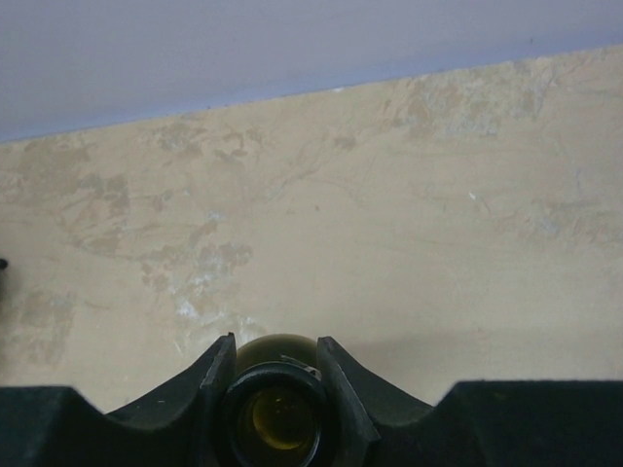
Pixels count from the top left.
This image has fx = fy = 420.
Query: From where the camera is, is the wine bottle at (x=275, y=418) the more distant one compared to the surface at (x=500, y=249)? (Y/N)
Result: N.
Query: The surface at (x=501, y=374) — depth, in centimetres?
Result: Close to 35.1 centimetres.
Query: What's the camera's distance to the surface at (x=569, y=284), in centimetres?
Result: I'd estimate 36.3 centimetres.
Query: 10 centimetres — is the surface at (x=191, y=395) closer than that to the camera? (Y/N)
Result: Y.
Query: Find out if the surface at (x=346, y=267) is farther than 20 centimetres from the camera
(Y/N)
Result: Y.
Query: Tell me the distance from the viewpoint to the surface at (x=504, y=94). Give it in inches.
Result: It's 17.0 inches away.
